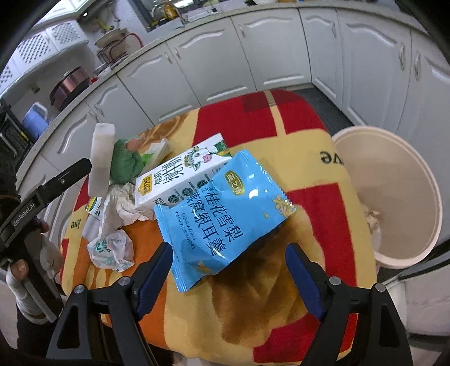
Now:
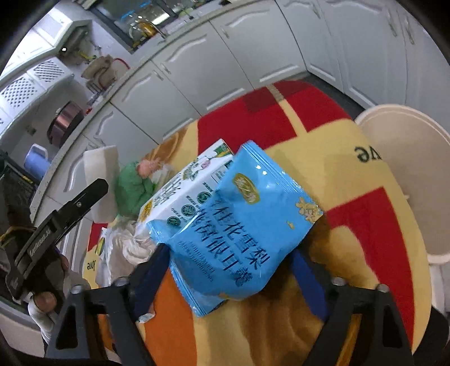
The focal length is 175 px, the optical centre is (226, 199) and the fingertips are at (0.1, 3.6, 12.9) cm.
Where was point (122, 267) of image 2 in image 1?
[112, 221]
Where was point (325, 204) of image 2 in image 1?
[287, 187]
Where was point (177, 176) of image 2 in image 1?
[178, 160]
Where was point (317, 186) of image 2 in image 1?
[283, 174]
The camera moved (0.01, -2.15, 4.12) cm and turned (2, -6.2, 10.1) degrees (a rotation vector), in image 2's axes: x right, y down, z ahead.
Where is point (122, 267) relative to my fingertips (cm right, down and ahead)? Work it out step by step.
Match in image 1: (112, 221)
Lens distortion: too large to triangulate
Estimated depth ≈ 15.8 cm
Right of the camera ≈ -11.5 cm
Down from the camera ≈ 7.5 cm
From the fingertips = (right, down, depth) − fingertips = (-11.5, 7.5, 15.8) − (0.1, 3.6, 12.9) = (-11.6, 3.9, 2.9) cm
Is that point where the fingertips would close? no
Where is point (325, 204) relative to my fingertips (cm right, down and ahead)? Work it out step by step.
Match in image 1: (287, 187)
Lens distortion: too large to triangulate
Estimated depth ≈ 11.4 cm
Right of the camera ≈ 7.4 cm
Down from the camera ≈ 0.3 cm
From the fingertips = (right, down, depth) − fingertips = (7.4, 0.3, 11.4) − (0.1, 3.6, 12.9) = (7.3, -3.3, -1.5) cm
Is that point where the fingertips would close? no
